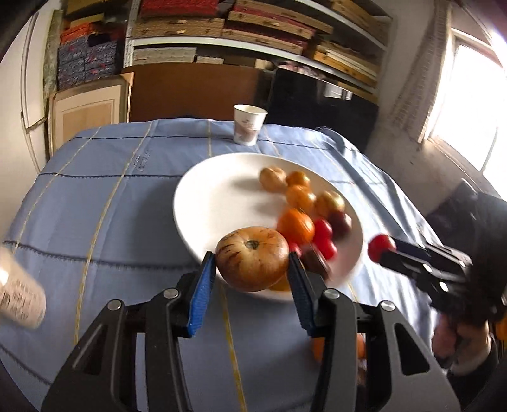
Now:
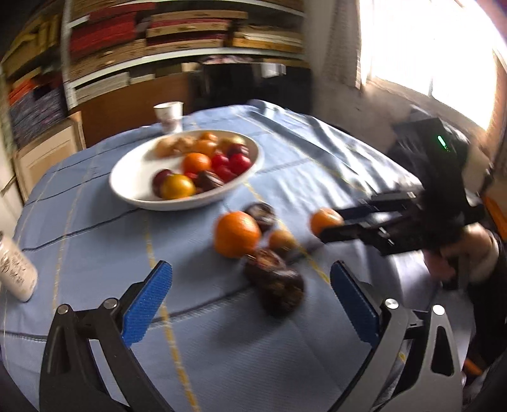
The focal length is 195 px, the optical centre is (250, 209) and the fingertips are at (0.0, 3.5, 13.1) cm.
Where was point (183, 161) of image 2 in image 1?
[279, 214]
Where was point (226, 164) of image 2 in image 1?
[331, 239]
